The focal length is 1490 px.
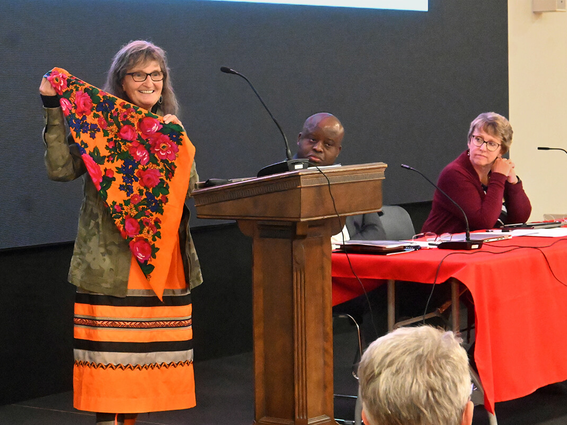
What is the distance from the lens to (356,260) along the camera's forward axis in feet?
18.6

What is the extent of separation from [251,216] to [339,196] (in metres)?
0.29

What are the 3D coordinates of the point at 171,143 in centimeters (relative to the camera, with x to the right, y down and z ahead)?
(-36, -22, 482)

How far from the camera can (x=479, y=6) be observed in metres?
11.3

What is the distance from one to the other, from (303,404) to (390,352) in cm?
257

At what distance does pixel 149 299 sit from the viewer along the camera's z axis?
4.79 meters

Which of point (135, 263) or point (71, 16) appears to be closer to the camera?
point (135, 263)

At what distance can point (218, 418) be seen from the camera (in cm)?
656

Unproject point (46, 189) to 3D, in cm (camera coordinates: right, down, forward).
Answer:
(-112, -11, 701)

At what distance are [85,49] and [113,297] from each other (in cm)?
276

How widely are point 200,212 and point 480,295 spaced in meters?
1.06

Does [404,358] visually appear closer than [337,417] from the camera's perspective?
Yes

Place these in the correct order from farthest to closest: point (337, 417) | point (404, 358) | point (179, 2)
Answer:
point (179, 2)
point (337, 417)
point (404, 358)

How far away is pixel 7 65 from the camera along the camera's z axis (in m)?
6.72

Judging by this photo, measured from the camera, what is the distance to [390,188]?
1001 cm

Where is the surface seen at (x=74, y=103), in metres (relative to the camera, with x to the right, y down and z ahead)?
(-0.66, -0.34, 4.69)

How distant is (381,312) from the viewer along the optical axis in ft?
19.8

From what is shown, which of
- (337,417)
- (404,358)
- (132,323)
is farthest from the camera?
(337,417)

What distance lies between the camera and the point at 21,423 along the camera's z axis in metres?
6.36

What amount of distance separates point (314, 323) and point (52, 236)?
8.53 feet

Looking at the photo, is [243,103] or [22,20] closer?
[22,20]

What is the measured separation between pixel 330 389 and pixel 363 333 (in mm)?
1689

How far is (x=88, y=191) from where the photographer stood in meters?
4.82
